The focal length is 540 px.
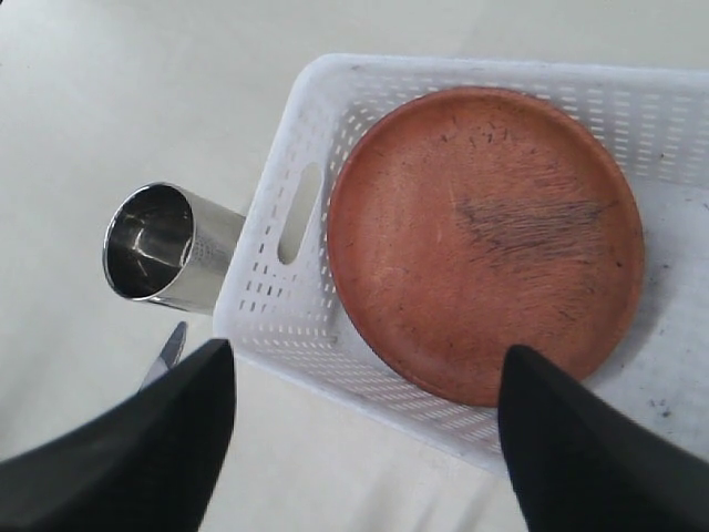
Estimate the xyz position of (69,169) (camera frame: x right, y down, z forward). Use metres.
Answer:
(-0.244, -0.064, 0.473)

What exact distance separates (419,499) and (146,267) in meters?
0.19

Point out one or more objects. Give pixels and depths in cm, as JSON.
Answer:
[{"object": "plate", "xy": [484, 237], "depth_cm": 25.3}, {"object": "basket", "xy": [261, 310], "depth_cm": 26.6}]

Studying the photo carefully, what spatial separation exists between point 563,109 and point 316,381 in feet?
0.49

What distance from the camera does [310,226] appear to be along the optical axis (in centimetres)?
28.5

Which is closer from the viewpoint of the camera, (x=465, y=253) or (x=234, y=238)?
(x=465, y=253)

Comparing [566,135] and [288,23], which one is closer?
[566,135]

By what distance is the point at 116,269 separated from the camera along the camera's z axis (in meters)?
0.30

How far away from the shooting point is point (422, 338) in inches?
10.81

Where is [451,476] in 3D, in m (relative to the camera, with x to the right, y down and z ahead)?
(0.048, 0.114, 0.271)

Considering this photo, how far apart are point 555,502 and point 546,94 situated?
0.19 meters

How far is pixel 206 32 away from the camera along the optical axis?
43.9 centimetres

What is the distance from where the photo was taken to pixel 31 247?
18.44 inches

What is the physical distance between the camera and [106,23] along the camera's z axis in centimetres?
50.4

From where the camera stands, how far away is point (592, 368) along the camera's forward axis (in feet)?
0.75

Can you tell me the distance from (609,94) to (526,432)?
16.7cm

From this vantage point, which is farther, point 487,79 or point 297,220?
point 297,220

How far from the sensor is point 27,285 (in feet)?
1.50
